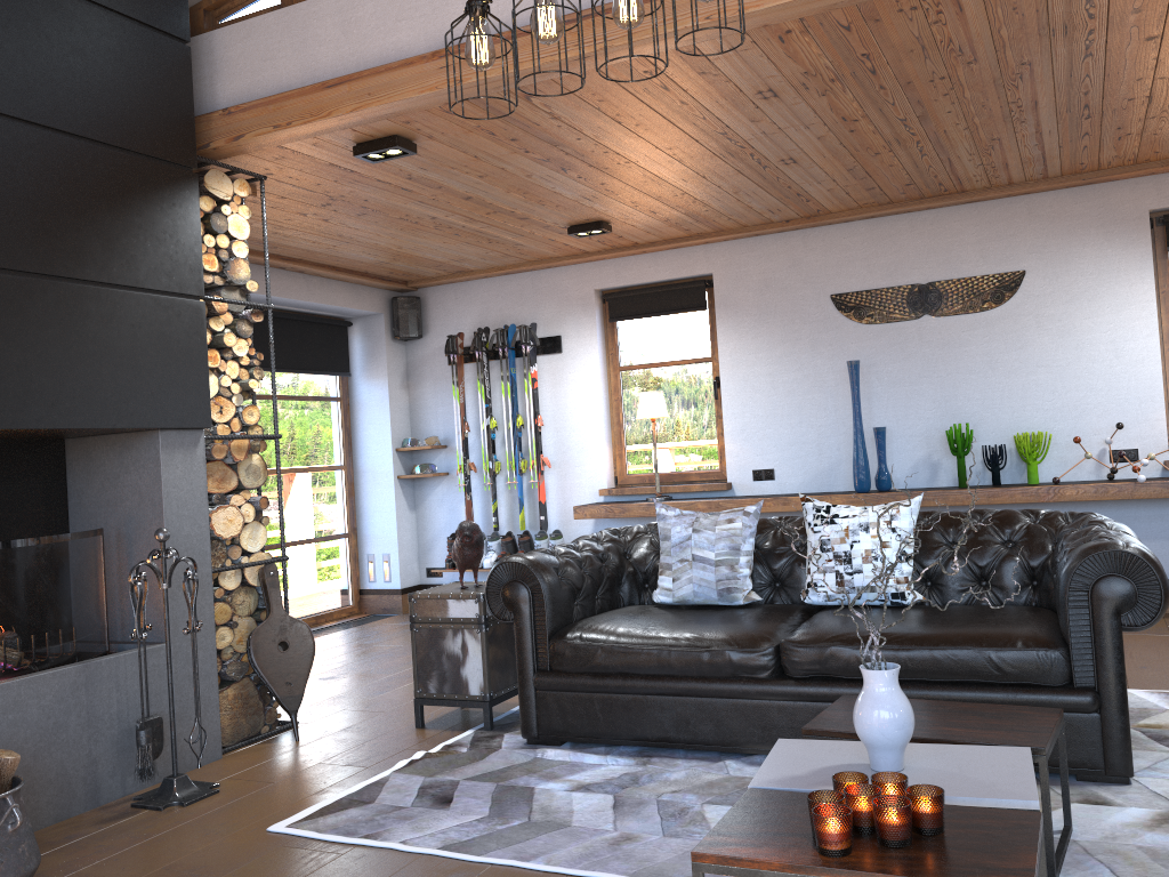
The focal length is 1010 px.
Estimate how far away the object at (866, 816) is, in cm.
212.1
